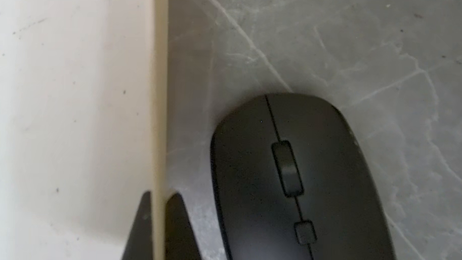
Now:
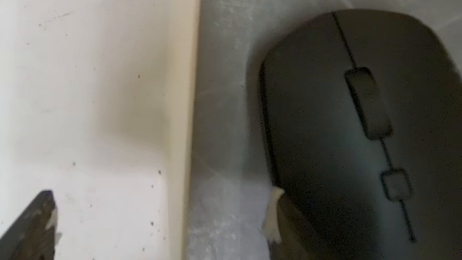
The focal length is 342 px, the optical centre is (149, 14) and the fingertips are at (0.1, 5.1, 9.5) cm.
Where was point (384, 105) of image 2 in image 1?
[299, 171]
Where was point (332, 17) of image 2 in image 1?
[265, 100]
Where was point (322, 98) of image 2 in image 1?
[254, 163]
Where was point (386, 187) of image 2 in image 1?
[297, 234]
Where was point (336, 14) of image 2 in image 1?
[268, 97]
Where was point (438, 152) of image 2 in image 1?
[338, 208]
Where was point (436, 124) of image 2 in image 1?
[338, 186]
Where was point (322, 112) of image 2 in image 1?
[253, 174]
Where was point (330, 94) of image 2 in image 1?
[260, 160]
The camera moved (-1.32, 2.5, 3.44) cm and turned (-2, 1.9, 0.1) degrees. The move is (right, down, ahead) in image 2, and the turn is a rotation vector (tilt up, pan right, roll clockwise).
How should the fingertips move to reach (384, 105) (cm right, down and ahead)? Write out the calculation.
In image 1: (299, 171)
Lens distortion: small
Corrected for the turn = (299, 171) rotated by (2, -1.9, -0.1) degrees = (284, 155)
Disparity in x = 284 - 384 = -100 px
Pixels from centre = 284 - 149 = 135 px
Depth = (focal length * move right - pixels from centre * move ahead) / disparity = (342 * (-1.32) - 135 * 3.44) / (-100) = (-451.44 - 464.4) / (-100) = -915.84 / (-100) = 9.2 cm
Right of the camera = (x - centre x) * depth / focal length = (384 - 149) * 9.2 / 342 = 6.3 cm
Down from the camera = (y - centre y) * depth / focal length = (105 - 14) * 9.2 / 342 = 2.4 cm
From the fingertips = (right, down, depth) - fingertips = (6.3, 2.4, 9.2) - (0.1, 5.1, 9.5) = (6.2, -2.7, -0.3) cm
Would the fingertips close on that exact spot? no
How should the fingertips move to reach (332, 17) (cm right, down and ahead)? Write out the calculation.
In image 1: (265, 100)
Lens distortion: small
Corrected for the turn = (265, 100) rotated by (2, -1.9, -0.1) degrees = (252, 86)
Disparity in x = 252 - 332 = -80 px
Pixels from centre = 252 - 149 = 103 px
Depth = (focal length * move right - pixels from centre * move ahead) / disparity = (342 * (-1.32) - 103 * 3.44) / (-80) = (-451.44 - 354.32) / (-80) = -805.76 / (-80) = 10.1 cm
Right of the camera = (x - centre x) * depth / focal length = (332 - 149) * 10.1 / 342 = 5.4 cm
Down from the camera = (y - centre y) * depth / focal length = (17 - 14) * 10.1 / 342 = 0.1 cm
From the fingertips = (right, down, depth) - fingertips = (5.4, 0.1, 10.1) - (0.1, 5.1, 9.5) = (5.3, -5.0, 0.6) cm
Would the fingertips close on that exact spot? no
